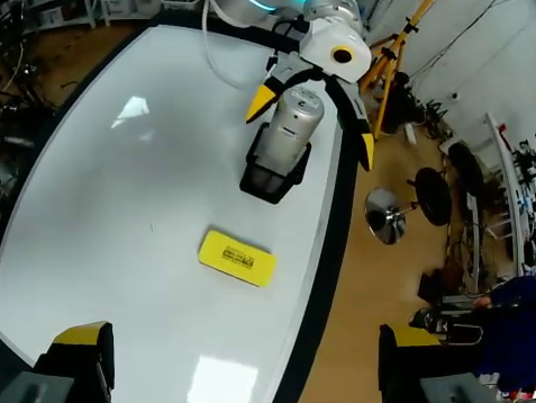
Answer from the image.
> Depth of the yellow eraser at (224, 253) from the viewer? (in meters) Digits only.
0.333
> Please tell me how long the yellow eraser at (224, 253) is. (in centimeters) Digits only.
11.0
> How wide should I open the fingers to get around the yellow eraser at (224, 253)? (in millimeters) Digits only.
48
